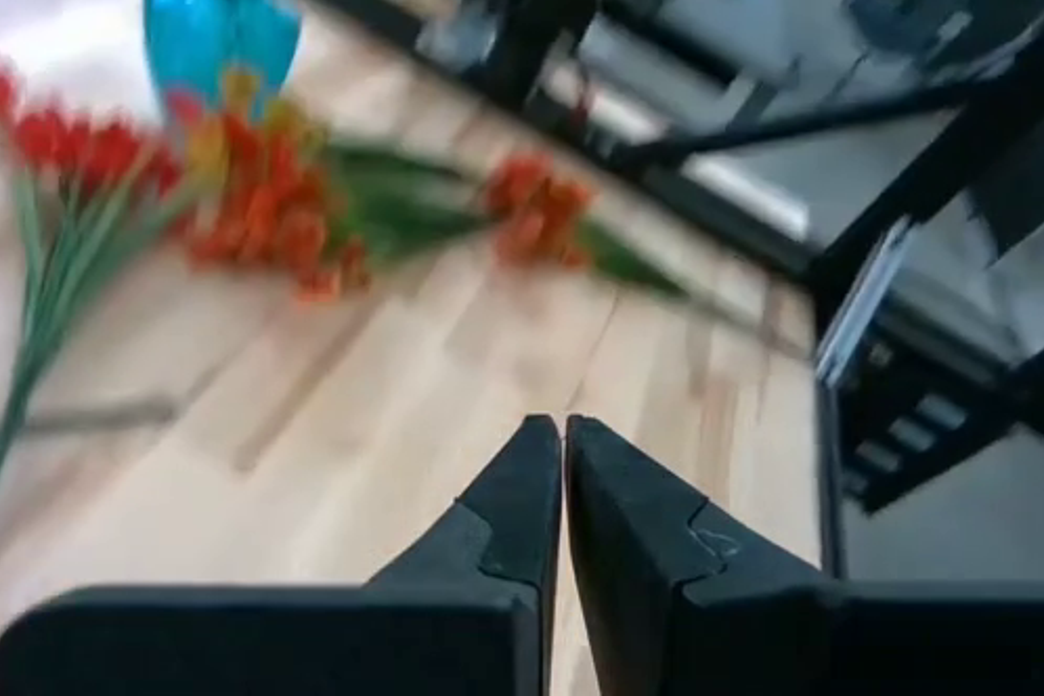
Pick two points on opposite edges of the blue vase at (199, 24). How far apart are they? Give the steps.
Physical size ~ 8.6 cm
Opposite edges: (145, 33), (294, 10)
Size in the image = sqrt((294 - 145)**2 + (33 - 10)**2) = 151 px
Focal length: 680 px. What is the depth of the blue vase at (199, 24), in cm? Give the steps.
Distance from the camera = focal length * physical size / size in the image = 680 * 8.6 / 151 = 38.7 cm
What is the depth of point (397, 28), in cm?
63.3
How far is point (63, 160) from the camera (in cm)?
34.5
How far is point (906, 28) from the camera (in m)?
3.769
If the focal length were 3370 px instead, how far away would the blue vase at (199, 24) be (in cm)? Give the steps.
Distance from the camera = focal length * physical size / size in the image = 3370 * 8.6 / 151 = 191.9 cm
